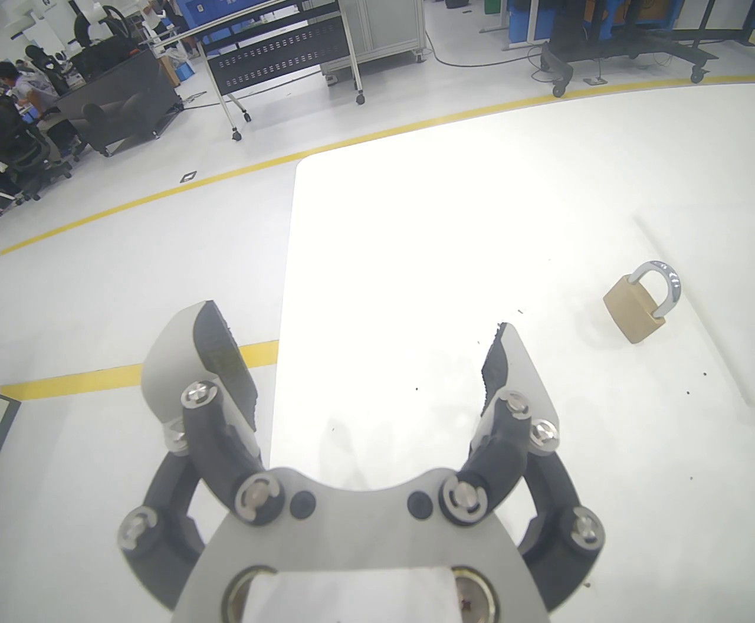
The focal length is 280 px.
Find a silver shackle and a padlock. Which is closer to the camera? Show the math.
Silver shackle: pixel (672, 279), depth ≈ 17.2 cm
Padlock: pixel (633, 308), depth ≈ 20.5 cm
Compare the depths: 17.2 < 20.5
Closer to the camera: silver shackle
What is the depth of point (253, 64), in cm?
182.9
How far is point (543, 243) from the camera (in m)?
0.276
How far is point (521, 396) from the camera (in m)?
0.086
